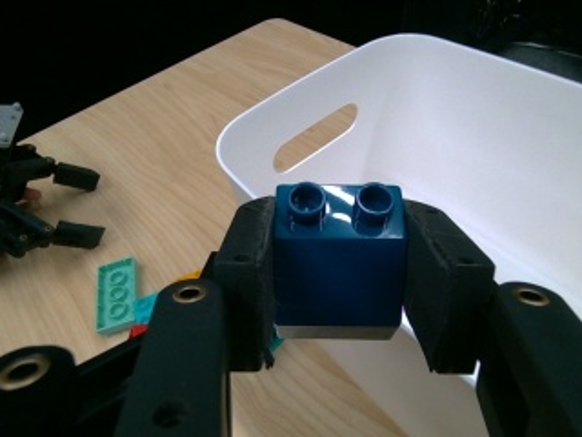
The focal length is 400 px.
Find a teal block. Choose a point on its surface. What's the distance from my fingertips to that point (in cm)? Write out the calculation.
Where the fingertips would meet: pixel (335, 241), depth ≈ 11.2 cm
Teal block: pixel (117, 275), depth ≈ 34.1 cm
Forward = object depth − fingertip depth = 34.1 − 11.2 = 22.9 cm
Right of the fingertips ≈ -17.1 cm
Down from the fingertips ≈ 4.3 cm
Total distance = √(forward² + right² + down²) = √(22.9² + (-17.1)² + 4.3²) = 28.9 cm
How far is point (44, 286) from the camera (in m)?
0.35
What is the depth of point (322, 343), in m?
0.27
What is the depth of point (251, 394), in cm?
27.4
